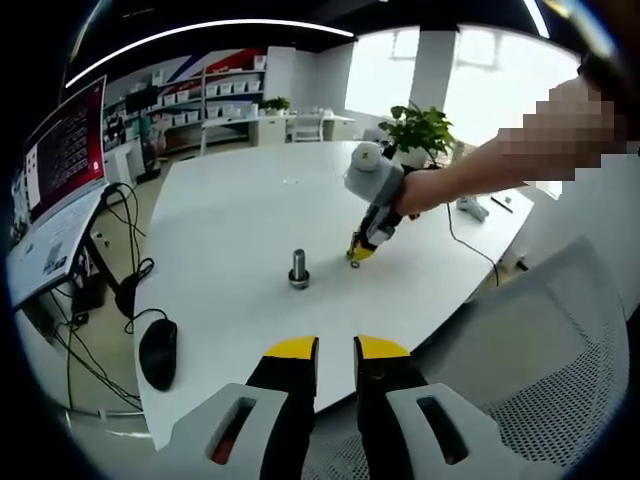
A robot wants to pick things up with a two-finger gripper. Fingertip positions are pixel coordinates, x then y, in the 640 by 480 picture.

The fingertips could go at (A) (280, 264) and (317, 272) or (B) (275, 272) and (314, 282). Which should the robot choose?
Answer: A

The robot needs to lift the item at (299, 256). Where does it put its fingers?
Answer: [[287, 267], [310, 268]]

